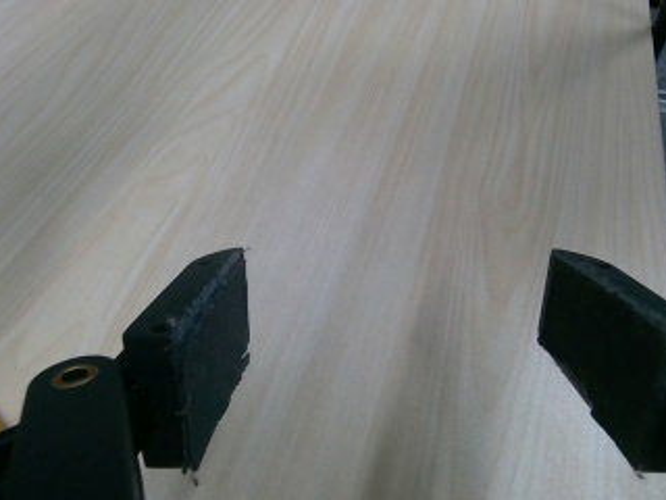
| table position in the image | (383,157) |
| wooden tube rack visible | No. |
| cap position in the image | No cap in this image. |
